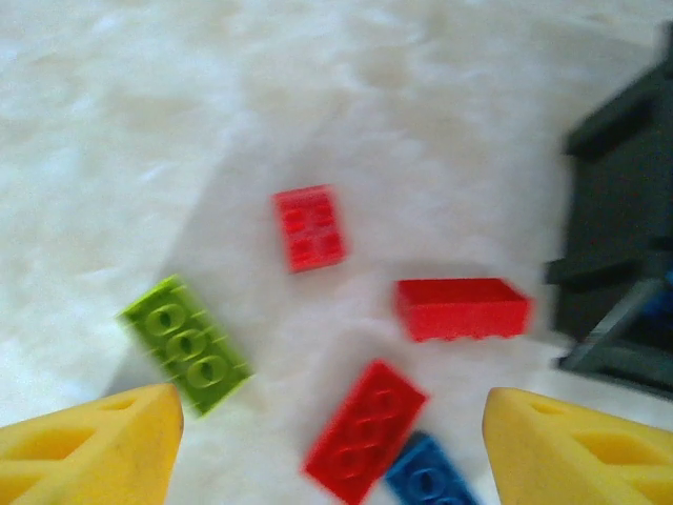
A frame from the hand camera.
- Say the depth of the green brick. Report lengths in metres. Roughly is fine.
= 0.20
- Can you estimate how wide the green brick actually is (metres)? Roughly is fine.
= 0.03
- What's the biggest dimension of the green brick (metres)? Roughly is fine.
= 0.06
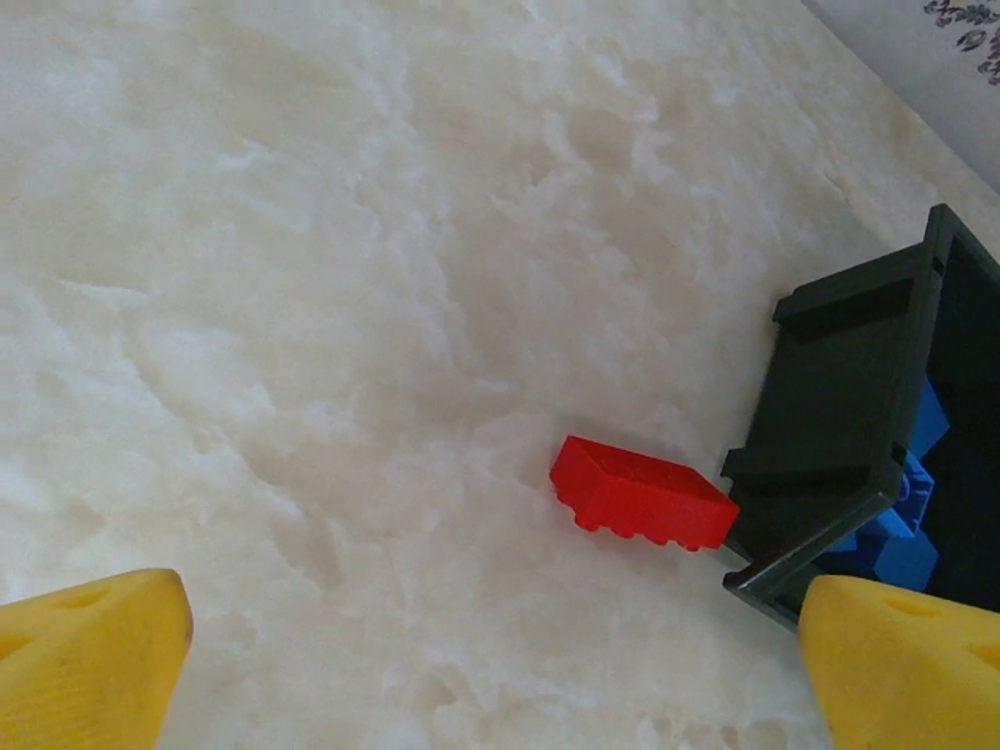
- Say the depth of the red lego. Report lengths in metres. Roughly is fine.
= 0.21
- What's the biggest dimension of the red lego (metres)? Roughly is fine.
= 0.07
